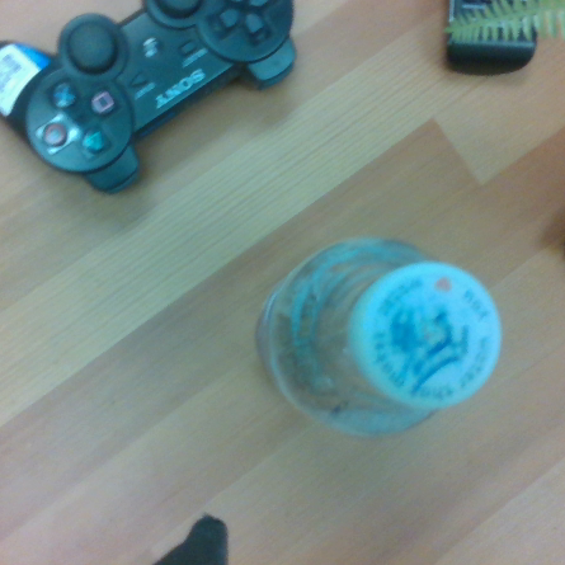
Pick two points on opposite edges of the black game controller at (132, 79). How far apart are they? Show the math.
Real size ≈ 13.8 cm
Edges: (22, 133), (291, 4)
Apparent size = √((291 − 22)² + (133 − 4)²) = 298 px
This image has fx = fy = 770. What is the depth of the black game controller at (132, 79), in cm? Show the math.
Depth = focal length × real size ÷ apparent size = 770 × 13.8 ÷ 298 = 35.7 cm
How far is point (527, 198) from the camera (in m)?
0.40
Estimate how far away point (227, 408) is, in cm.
37.5
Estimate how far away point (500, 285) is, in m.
0.40
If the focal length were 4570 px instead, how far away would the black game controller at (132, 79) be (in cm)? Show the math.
Depth = focal length × real size ÷ apparent size = 4570 × 13.8 ÷ 298 = 211.6 cm
